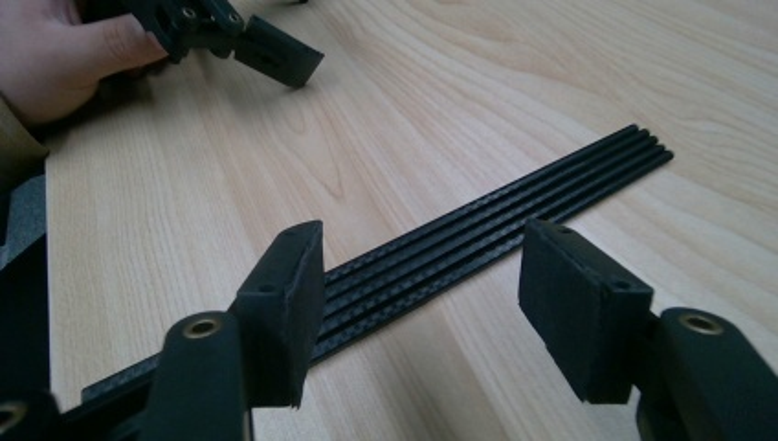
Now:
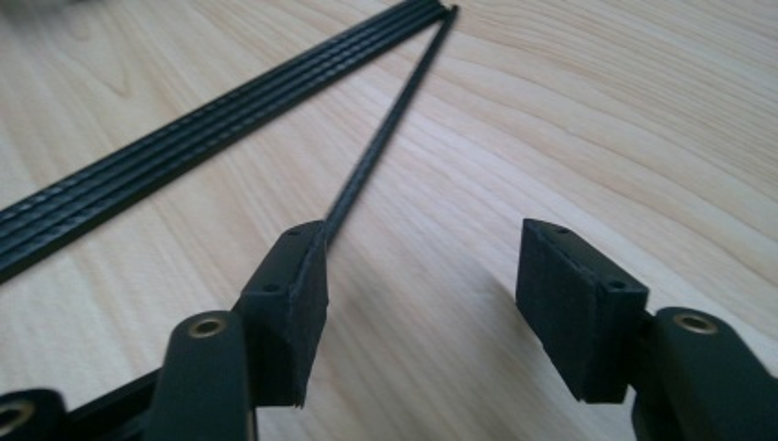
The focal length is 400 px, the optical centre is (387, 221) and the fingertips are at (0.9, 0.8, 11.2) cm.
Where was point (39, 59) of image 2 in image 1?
[264, 149]
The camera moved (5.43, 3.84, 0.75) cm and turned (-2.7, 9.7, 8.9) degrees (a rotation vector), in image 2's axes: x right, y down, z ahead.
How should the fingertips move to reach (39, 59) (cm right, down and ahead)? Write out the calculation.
In image 1: (264, 149)
Lens distortion: small
Corrected for the turn = (264, 149) rotated by (2.7, -9.7, -8.9) degrees = (171, 151)
Parallax in x = 171 - 39 = 132 px
Pixels from centre = 171 - 387 = -216 px
Depth = (focal length · move right - pixels from centre · move ahead) / parallax = (400 · 5.43 - (-216) · 0.75) / 132 = (2172 - (-162)) / 132 = 2334 / 132 = 17.7 cm
Right of the camera ≈ -15.6 cm
Down from the camera ≈ -7.2 cm
Offset = (right, down, depth) - fingertips = (-15.6, -7.2, 17.7) - (0.9, 0.8, 11.2) = (-16.5, -8.0, 6.5) cm
Between the fingers? no
